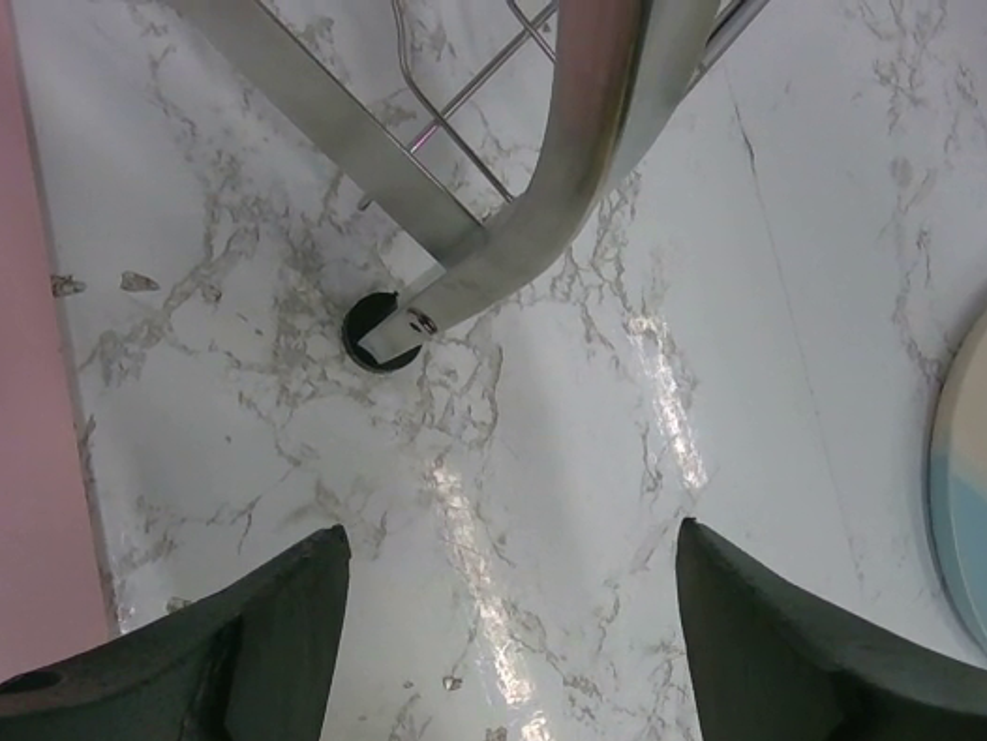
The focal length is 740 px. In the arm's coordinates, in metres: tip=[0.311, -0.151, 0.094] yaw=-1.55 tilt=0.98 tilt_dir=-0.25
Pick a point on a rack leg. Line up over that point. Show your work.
Rack leg: pixel (526, 209)
Spot straight below the gripper: (410, 526)
Gap right in the picture ≈ -0.016 m, ignoring height (the point only appears right of the landing spot because of the viewpoint)
Gap up in the picture ≈ 0.049 m
Picture right, in the arm's axes = (cos(yaw), sin(yaw)) = (cos(-1.55), sin(-1.55)) = (0.021, -1.000)
Picture up, in the arm's axes = (-sin(yaw), cos(yaw)) = (1.000, 0.021)
Move = gap right × picture right + gap up × picture up = -0.016 × (0.021, -1.000) + 0.049 × (1.000, 0.021) = (0.049, 0.017) m
New position = tip + move = (0.311, -0.151) + (0.049, 0.017) = (0.360, -0.134) m
Length of the move = √(0.049² + 0.017²) = 0.052 m
Already lined up (within 0.02 m)? 0.052 ≥ 0.02, so no
